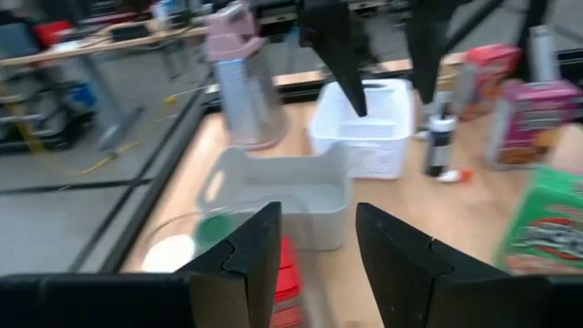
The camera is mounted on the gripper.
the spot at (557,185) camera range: 10 inches
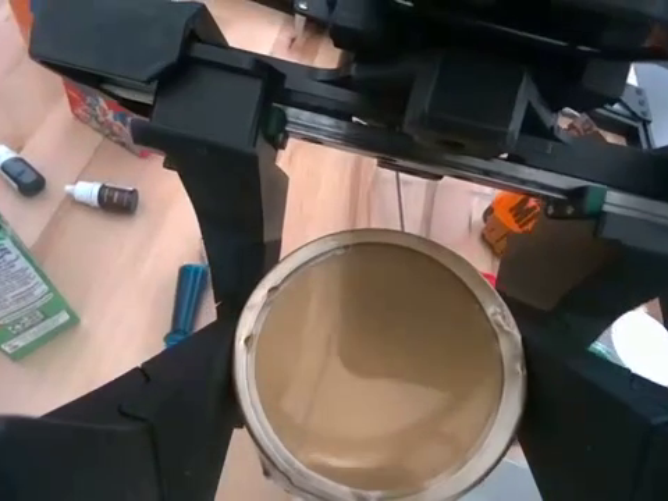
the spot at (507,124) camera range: 4 inches
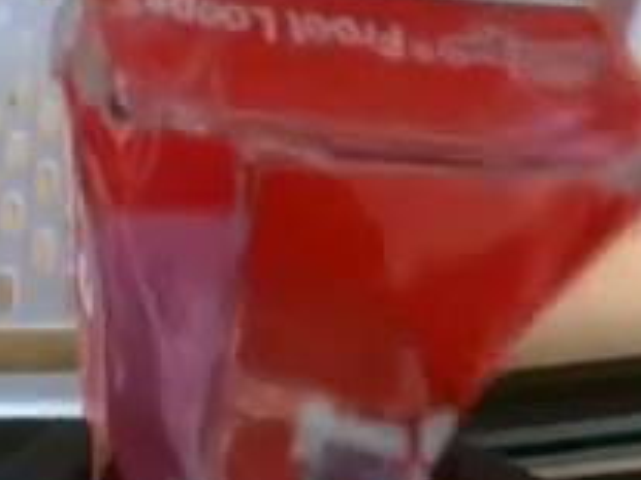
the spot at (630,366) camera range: 12 inches
